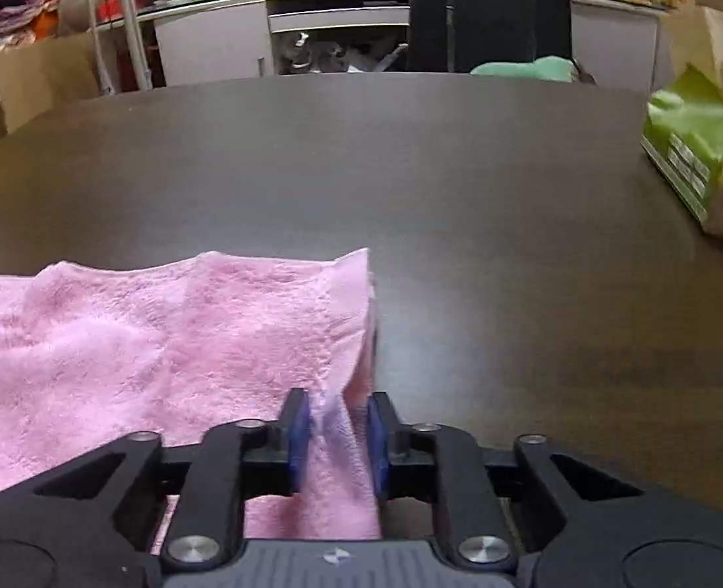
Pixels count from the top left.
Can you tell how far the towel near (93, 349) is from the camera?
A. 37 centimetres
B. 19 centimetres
B
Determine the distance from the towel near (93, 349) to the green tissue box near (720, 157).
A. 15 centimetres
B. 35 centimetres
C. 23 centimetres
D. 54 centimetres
B
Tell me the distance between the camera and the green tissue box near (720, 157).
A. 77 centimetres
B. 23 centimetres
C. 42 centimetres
B
